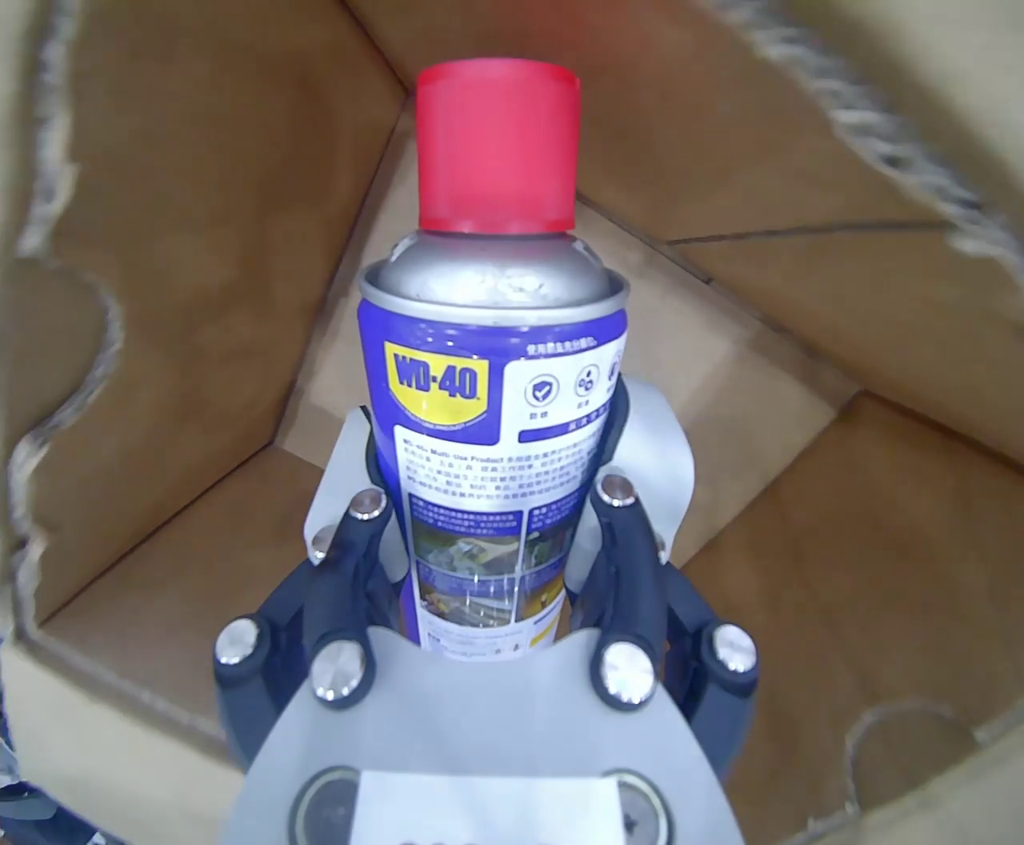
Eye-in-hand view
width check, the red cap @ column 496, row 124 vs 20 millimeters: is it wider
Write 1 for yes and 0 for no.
1
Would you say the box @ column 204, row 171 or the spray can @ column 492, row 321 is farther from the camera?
the box
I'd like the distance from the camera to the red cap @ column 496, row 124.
63 millimeters
